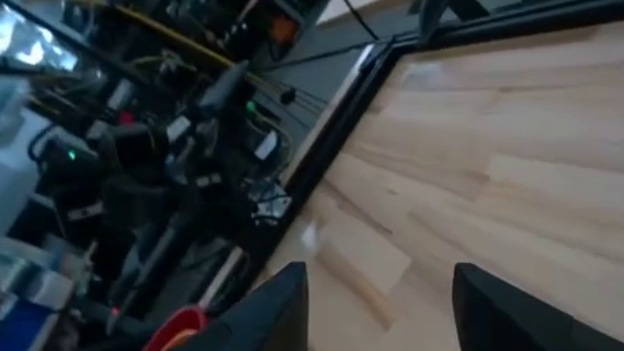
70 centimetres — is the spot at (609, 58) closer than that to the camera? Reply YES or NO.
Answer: YES
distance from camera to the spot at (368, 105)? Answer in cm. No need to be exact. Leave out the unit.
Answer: 72
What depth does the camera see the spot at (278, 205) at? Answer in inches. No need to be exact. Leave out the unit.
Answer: 28
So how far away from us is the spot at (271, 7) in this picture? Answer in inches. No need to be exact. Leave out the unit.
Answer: 185
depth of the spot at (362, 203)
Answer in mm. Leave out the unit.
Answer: 551
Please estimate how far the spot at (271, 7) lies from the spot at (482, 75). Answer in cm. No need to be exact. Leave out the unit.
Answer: 457
